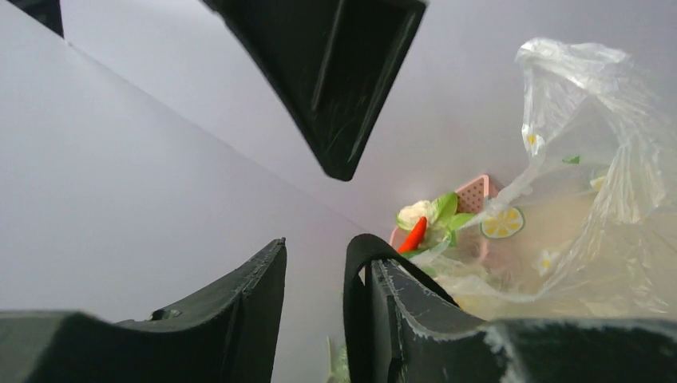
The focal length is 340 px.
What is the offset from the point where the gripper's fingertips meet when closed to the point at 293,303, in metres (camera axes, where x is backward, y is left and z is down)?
(-0.565, 0.097, 0.203)

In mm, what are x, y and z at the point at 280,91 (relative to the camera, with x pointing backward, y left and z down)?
(-126, 23, -38)

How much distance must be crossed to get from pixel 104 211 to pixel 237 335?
27.34 inches

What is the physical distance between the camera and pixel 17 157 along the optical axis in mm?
602

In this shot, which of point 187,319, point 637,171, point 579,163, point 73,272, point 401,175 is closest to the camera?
point 187,319

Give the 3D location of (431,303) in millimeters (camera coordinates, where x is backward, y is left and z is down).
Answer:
(-85, -22, 27)

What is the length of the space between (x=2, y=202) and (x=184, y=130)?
1.117 ft

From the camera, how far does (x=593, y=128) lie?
1.010 ft

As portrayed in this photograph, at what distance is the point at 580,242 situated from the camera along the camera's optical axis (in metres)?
0.258

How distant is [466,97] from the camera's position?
566mm

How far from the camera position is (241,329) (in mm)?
80

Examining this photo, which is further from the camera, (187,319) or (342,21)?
(342,21)

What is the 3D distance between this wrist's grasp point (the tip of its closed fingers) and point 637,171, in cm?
23.2

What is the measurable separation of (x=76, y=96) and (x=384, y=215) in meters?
0.721

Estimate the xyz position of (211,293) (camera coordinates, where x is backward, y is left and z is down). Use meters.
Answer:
(-0.089, 0.035, 0.026)

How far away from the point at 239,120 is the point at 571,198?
2.103 ft

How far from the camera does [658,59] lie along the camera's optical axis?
451mm

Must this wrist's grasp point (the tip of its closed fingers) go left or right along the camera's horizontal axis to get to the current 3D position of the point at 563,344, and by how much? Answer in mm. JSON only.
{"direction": "right", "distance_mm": 29}

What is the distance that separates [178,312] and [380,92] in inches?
3.61

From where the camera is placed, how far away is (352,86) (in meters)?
0.124

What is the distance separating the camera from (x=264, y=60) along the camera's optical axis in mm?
117

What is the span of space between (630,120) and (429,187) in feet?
1.670

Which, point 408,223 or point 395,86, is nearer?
point 395,86

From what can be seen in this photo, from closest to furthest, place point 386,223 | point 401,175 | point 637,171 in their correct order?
point 637,171, point 401,175, point 386,223

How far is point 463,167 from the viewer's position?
0.679m

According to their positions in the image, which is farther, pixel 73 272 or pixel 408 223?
pixel 408 223

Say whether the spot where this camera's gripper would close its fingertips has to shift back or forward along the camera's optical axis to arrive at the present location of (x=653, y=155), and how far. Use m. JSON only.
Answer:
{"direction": "forward", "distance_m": 0.080}
